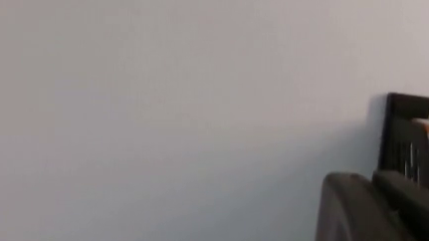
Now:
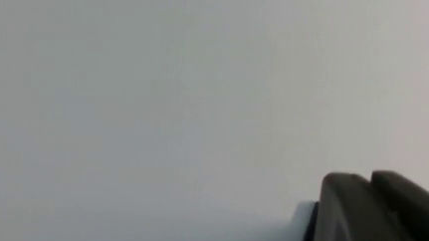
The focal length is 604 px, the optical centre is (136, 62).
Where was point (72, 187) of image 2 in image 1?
[137, 109]
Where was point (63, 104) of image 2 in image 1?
[113, 29]
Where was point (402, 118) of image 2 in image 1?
out of view
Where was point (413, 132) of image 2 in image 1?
out of view
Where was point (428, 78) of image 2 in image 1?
out of view
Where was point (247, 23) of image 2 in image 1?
out of view
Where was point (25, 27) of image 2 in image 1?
out of view
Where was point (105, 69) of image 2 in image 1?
out of view
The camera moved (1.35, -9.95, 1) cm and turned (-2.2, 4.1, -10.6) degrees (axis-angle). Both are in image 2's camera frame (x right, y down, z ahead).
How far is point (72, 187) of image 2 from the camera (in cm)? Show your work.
In image 1: (137, 109)
Lens distortion: small
Without the rotation = (137, 109) rotated by (2.2, -4.1, 10.6) degrees = (87, 81)
Shift in y = 81 - 187 = -106 px
Pixels from centre = 81 - 62 = 19 px
Depth = (focal length × move down - pixels from centre × move ahead) / shift = (604 × (-9.95) - 19 × 1) / (-106) = (-6009.8 - 19) / (-106) = -6028.8 / (-106) = 56.9 cm
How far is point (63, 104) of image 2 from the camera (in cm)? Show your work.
In image 1: (113, 29)
Lens distortion: small
Without the rotation = (113, 29) rotated by (2.2, -4.1, 10.6) degrees = (78, -2)
Shift in y = -2 - 104 = -106 px
Pixels from centre = -2 - 62 = -64 px
Depth = (focal length × move down - pixels from centre × move ahead) / shift = (604 × (-9.95) - (-64) × 1) / (-106) = (-6009.8 - (-64)) / (-106) = -5945.8 / (-106) = 56.1 cm
